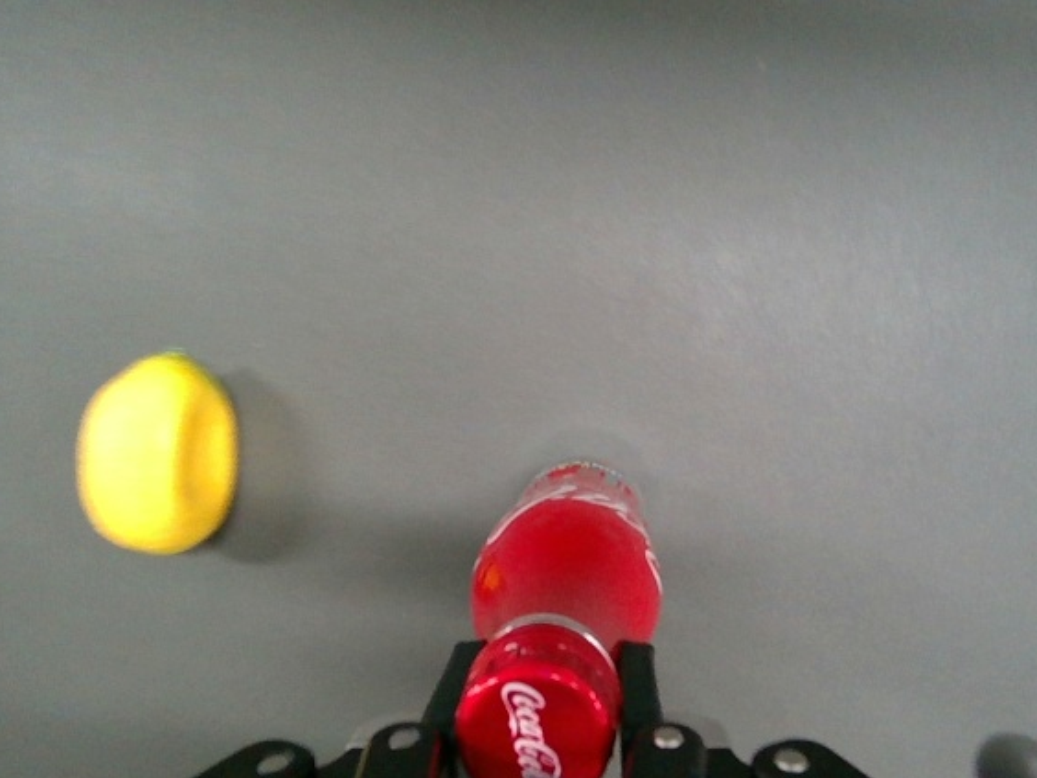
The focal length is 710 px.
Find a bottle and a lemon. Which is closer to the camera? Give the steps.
Bottle: at (565, 572), depth ~ 15.2 cm
Lemon: at (157, 444), depth ~ 28.7 cm
Comparison: 15.2 < 28.7
Closer: bottle
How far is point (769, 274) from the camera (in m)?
0.314
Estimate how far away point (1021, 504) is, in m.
0.316
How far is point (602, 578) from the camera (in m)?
0.154
